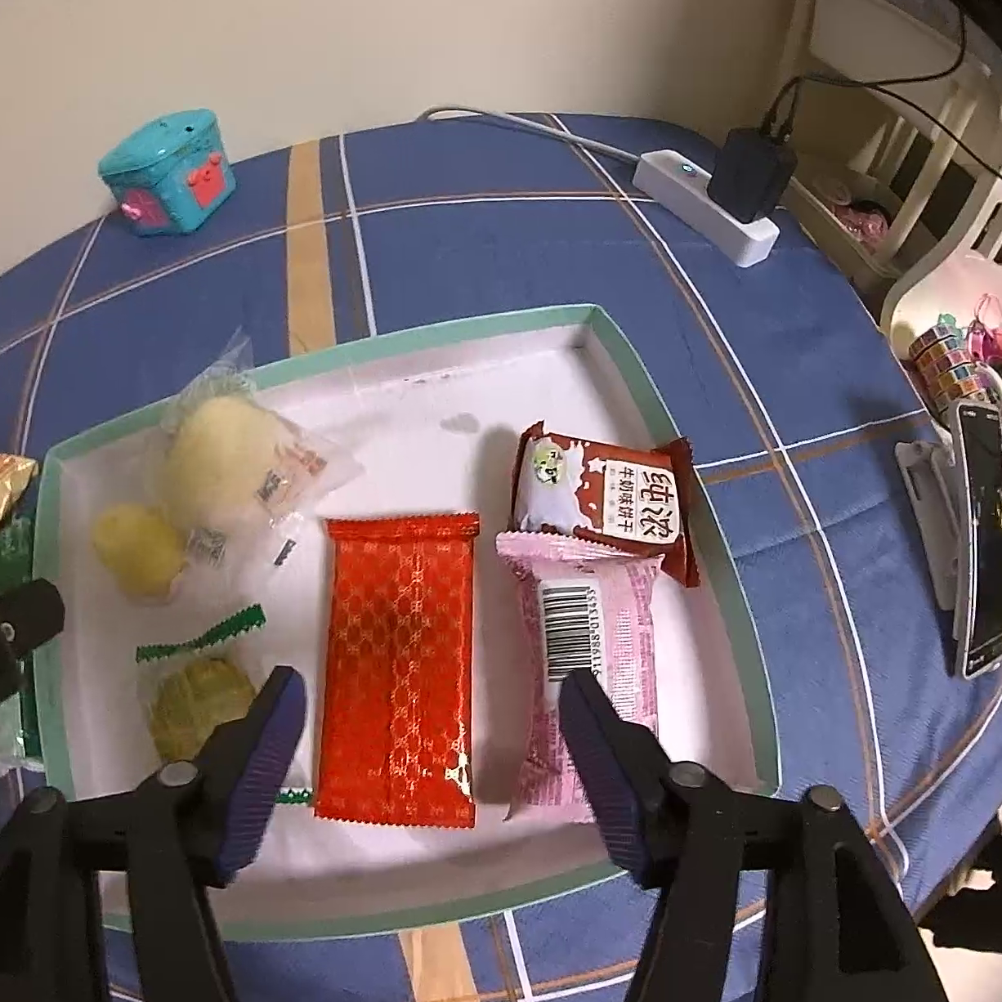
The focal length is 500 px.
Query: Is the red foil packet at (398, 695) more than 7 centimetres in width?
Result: No
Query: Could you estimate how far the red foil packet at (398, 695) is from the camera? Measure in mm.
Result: 177 millimetres
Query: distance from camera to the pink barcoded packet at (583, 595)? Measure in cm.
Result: 16.0 centimetres
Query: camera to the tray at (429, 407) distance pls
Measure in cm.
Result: 22.8 centimetres
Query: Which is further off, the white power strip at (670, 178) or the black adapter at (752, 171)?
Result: The white power strip
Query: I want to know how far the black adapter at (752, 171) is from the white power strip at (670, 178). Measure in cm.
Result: 7.1 centimetres
